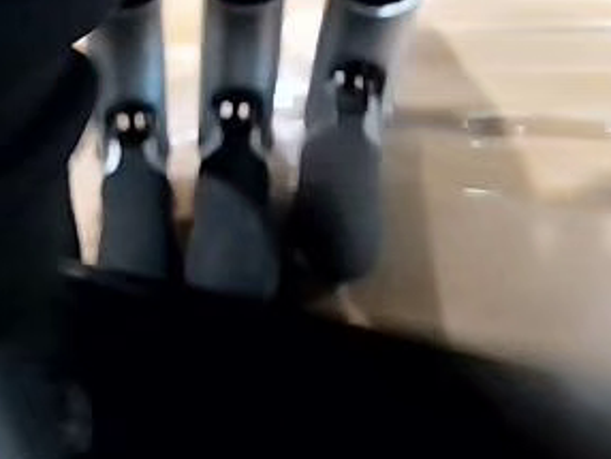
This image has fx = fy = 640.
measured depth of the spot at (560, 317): 15cm
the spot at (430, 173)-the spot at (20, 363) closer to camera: the spot at (20, 363)
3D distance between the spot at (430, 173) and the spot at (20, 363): 11cm
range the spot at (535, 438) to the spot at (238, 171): 8cm
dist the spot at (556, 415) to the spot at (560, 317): 2cm
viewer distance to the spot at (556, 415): 14cm
